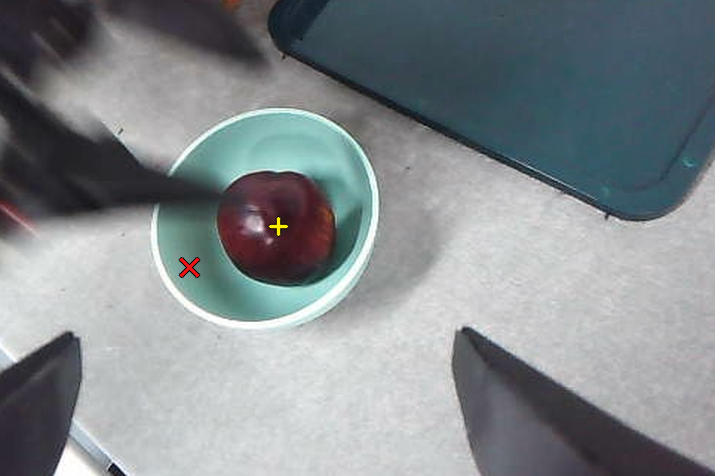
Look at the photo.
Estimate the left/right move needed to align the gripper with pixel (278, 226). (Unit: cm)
0.5 cm to the right.
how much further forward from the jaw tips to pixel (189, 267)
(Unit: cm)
Around 21.6 cm.
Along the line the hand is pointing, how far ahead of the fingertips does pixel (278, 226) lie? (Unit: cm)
Around 19.1 cm.
